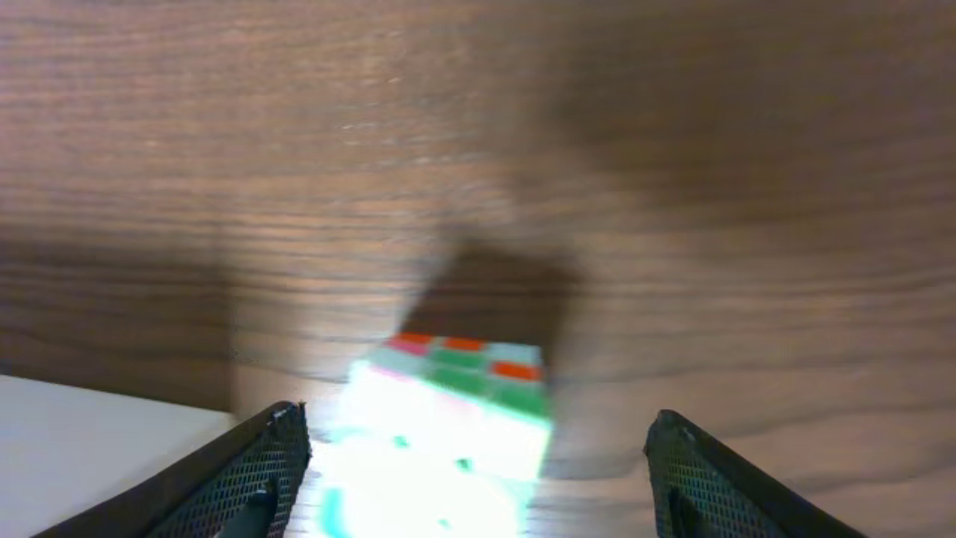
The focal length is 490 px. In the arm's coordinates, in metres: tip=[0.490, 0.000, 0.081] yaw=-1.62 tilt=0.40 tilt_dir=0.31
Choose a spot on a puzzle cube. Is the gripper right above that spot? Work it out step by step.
Puzzle cube: pixel (442, 426)
Spot straight below the gripper: (495, 382)
Gap right in the image ≈ -0.013 m
Gap up in the image ≈ -0.009 m
Image right, in the arm's axes = (cos(yaw), sin(yaw)) = (cos(-1.62), sin(-1.62)) = (-0.049, -0.999)
Image up, in the arm's axes = (-sin(yaw), cos(yaw)) = (0.999, -0.049)
Move = gap right × image right + gap up × image up = -0.013 × (-0.049, -0.999) + (-0.009) × (0.999, -0.049) = (-0.008, 0.013) m
Goal = tip + move = (0.490, 0.000) + (-0.008, 0.013) = (0.482, 0.013) m
Distance to move = √((-0.008)² + 0.013²) = 0.015 m
Lined up (within 0.02 m)? 0.015 < 0.02, so yes
